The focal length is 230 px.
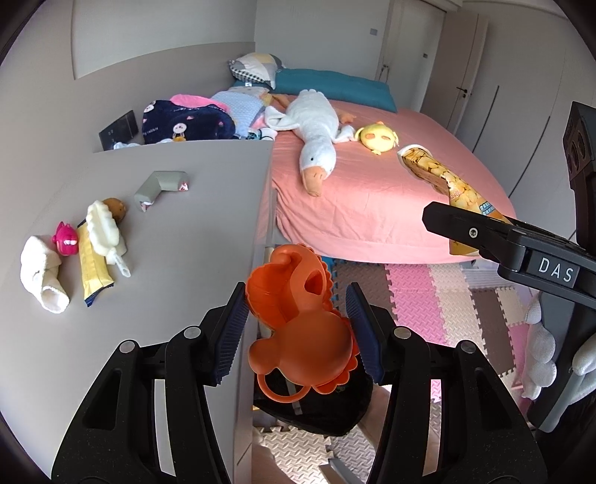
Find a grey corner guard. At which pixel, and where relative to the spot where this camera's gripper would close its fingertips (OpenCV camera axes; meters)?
[160, 184], offset (-0.186, -0.105, 0.132)

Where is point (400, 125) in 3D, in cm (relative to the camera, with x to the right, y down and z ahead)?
(73.8, -81.5, 142.5)

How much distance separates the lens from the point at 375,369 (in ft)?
0.217

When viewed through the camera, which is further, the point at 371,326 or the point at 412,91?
the point at 412,91

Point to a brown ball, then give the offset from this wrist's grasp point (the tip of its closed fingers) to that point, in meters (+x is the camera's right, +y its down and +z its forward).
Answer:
(116, 207), offset (-0.246, -0.075, 0.104)

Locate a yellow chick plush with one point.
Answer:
(376, 138)

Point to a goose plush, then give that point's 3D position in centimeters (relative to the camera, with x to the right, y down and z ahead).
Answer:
(317, 134), at (7.3, -42.6, 88.9)

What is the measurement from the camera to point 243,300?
102 mm

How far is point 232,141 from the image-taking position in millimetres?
405

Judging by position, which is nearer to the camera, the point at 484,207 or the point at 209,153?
the point at 484,207

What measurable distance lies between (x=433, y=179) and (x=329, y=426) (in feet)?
2.344

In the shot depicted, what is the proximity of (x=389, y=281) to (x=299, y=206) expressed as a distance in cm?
61.3

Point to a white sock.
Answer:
(41, 276)

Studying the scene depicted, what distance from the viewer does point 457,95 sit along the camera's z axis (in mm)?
1843

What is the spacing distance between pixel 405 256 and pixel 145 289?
3.725 feet

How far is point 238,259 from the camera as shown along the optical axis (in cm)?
23.3

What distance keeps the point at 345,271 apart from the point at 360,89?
4.956 feet

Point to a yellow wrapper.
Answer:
[91, 264]

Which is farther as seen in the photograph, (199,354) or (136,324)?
(136,324)

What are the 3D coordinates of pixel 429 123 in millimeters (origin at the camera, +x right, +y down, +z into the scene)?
(1158, -1013, 1637)

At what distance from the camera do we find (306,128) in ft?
3.086

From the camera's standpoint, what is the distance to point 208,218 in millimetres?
266

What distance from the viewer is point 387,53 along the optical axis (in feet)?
9.140
